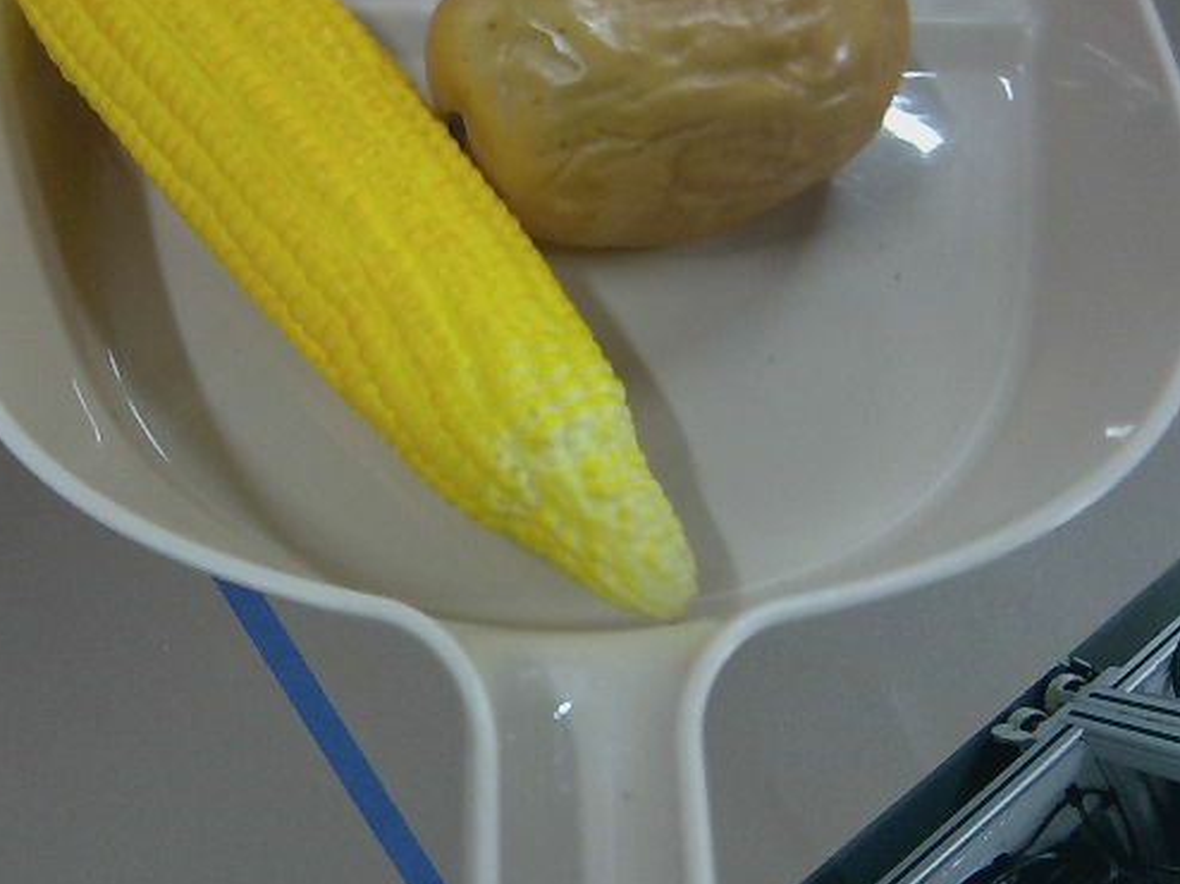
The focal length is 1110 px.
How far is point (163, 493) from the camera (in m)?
0.181
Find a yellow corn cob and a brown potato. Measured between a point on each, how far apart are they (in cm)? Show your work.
Yellow corn cob: at (328, 228), depth ≈ 17.2 cm
Brown potato: at (679, 65), depth ≈ 17.7 cm
Difference in the image plane ≈ 6.1 cm
Depth difference = 17.7 − 17.2 = 0.5 cm
Straight-line distance = √(difference in the image plane² + depth difference²) = √(6.1² + 0.5²) = 6.1 cm
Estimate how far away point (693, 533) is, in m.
0.193
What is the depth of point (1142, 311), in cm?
18.9
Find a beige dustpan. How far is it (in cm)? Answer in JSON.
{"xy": [927, 469], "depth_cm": 20.1}
